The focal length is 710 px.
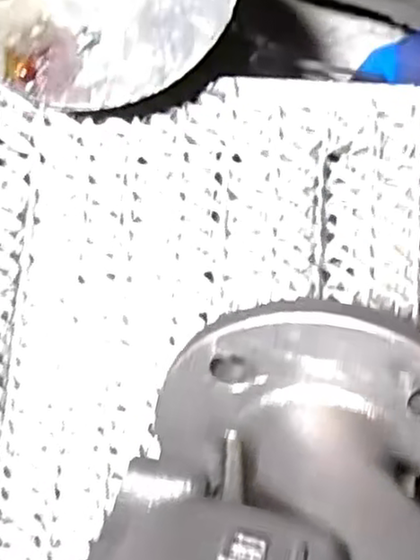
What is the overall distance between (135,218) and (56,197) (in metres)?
0.050

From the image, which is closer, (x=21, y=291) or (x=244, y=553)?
(x=244, y=553)

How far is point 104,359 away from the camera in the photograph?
42.0 cm

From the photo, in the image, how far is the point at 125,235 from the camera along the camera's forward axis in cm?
42.3

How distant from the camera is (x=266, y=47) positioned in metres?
0.534

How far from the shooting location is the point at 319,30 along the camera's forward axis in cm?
63.2

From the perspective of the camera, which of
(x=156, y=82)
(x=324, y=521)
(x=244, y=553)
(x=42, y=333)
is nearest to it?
(x=244, y=553)

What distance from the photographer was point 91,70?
0.386 m

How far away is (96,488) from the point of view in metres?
0.416

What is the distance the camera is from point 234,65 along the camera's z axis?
0.529 m

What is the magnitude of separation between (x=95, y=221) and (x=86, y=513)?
6.44 inches

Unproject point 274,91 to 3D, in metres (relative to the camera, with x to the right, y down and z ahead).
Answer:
(0.038, -0.114, 0.415)

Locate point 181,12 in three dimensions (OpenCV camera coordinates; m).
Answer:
(-0.016, -0.150, 0.384)

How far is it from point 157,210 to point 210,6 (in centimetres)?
12.2

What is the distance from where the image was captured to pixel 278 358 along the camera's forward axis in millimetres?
313

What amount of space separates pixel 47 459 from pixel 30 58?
224 mm

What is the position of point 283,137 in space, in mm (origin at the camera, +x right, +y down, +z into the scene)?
(44, -85, 416)

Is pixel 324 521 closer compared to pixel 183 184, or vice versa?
pixel 324 521

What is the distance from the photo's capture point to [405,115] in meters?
0.403

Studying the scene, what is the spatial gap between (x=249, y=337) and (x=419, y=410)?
8.1cm

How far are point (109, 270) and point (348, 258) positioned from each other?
0.141 meters

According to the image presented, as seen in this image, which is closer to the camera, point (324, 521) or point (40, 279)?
point (324, 521)

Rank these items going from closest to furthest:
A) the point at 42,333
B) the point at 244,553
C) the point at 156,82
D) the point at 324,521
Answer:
the point at 244,553, the point at 324,521, the point at 156,82, the point at 42,333
